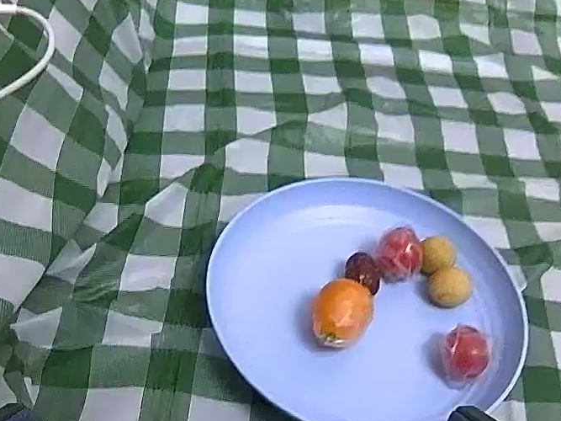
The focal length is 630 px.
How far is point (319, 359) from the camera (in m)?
0.356
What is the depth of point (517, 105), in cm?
54.7
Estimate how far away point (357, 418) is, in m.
0.334
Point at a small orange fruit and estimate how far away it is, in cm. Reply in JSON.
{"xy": [341, 310], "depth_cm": 34.9}
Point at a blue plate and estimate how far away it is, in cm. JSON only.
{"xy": [378, 390], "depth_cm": 34.6}
